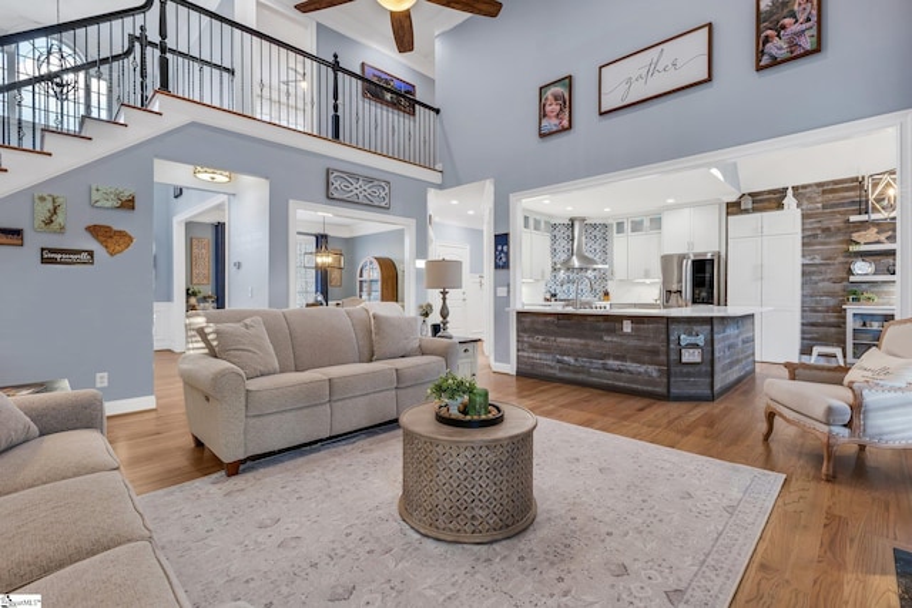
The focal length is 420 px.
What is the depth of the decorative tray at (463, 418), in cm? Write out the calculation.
Endpoints: (435, 418), (504, 415)
True span ≈ 32.1 cm
Apparent span = √((504 − 435)² + (418 − 415)²) = 69 px
Distance = focal length × true span ÷ apparent span = 420 × 32.1 ÷ 69 = 195.4 cm
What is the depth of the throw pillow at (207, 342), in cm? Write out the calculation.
Endpoints: (199, 326), (217, 357)
True span ≈ 24.2 cm
Apparent span = √((217 − 199)² + (357 − 326)²) = 36 px
Distance = focal length × true span ÷ apparent span = 420 × 24.2 ÷ 36 = 282.3 cm
